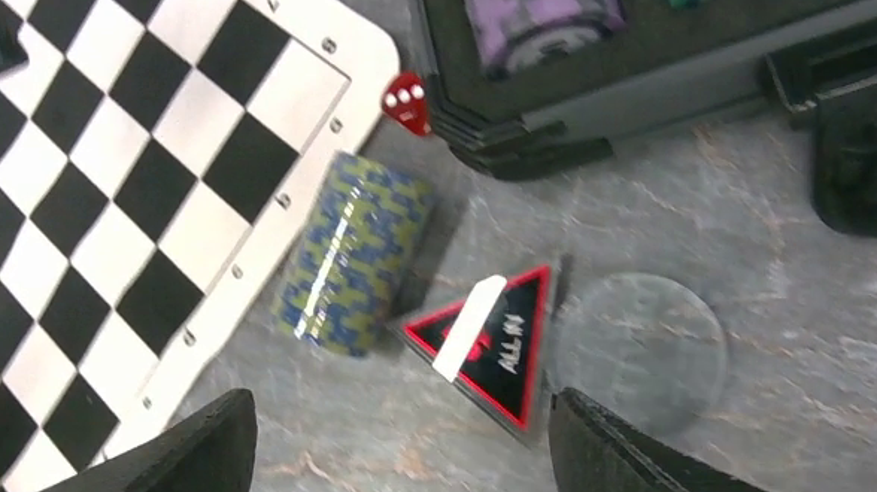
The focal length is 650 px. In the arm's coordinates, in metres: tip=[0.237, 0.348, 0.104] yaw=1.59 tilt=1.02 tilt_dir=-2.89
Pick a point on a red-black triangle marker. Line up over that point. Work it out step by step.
Red-black triangle marker: at (501, 370)
Where the gripper would land: (490, 394)
Offset right in the image ≈ 0.004 m
Offset up in the image ≈ 0.009 m
Image right, in the arm's axes = (cos(yaw), sin(yaw)) = (cos(1.59), sin(1.59)) = (-0.019, 1.000)
Image up, in the arm's axes = (-sin(yaw), cos(yaw)) = (-1.000, -0.019)
Move = offset right * image right + offset up * image up = 0.004 * (-0.019, 1.000) + 0.009 * (-1.000, -0.019) = (-0.009, 0.004) m
Goal = tip + move = (0.237, 0.348) + (-0.009, 0.004) = (0.228, 0.352) m
Distance to move = sqrt((-0.009)^2 + 0.004^2) = 0.010 m
Lined up before moving (within 0.02 m)? 0.010 < 0.02, so yes
